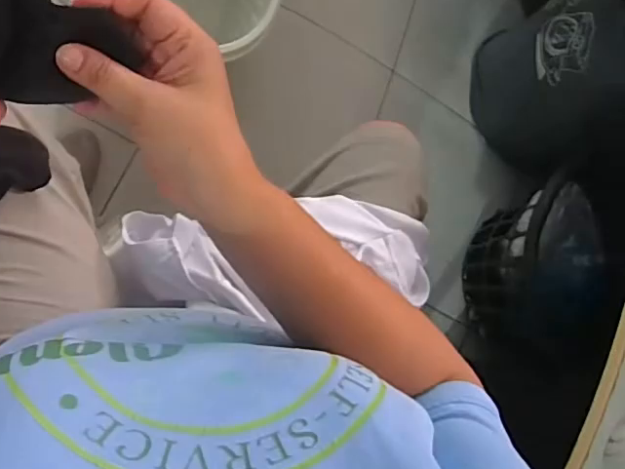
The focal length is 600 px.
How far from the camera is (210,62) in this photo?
1.032 feet

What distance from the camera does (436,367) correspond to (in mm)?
392

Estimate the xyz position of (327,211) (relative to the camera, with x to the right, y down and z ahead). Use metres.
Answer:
(0.014, -0.020, 0.562)

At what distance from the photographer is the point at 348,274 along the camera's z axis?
35.1 cm

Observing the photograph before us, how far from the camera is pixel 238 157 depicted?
0.316 m

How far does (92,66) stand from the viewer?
288 millimetres

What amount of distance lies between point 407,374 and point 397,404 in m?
0.072

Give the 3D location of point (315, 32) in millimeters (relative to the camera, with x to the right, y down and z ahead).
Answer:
(19, -414, 1212)

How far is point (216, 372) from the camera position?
298 mm

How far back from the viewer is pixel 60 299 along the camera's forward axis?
0.462 metres

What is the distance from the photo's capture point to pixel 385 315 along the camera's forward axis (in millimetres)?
365

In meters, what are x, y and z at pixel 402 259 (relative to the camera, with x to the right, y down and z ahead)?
(0.089, 0.026, 0.578)

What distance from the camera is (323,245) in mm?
346
